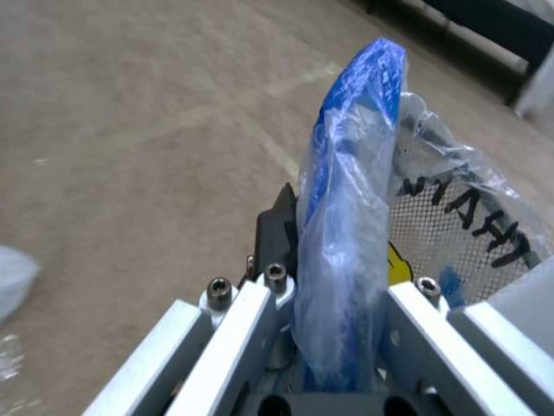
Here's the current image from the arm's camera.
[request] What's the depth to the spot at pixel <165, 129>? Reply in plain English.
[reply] Along the camera's viewing axis, the spot at pixel <165, 129> is 61.6 centimetres out.
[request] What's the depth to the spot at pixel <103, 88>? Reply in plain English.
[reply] Along the camera's viewing axis, the spot at pixel <103, 88> is 63.5 centimetres out.
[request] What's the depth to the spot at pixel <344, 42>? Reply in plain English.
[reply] Along the camera's viewing axis, the spot at pixel <344, 42> is 139.1 centimetres out.
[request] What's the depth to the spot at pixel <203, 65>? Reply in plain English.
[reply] Along the camera's viewing axis, the spot at pixel <203, 65> is 84.0 centimetres out.
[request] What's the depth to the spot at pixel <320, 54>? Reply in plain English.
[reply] Along the camera's viewing axis, the spot at pixel <320, 54> is 119.7 centimetres out.
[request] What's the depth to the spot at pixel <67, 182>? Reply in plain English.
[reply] Along the camera's viewing axis, the spot at pixel <67, 182> is 46.5 centimetres out.
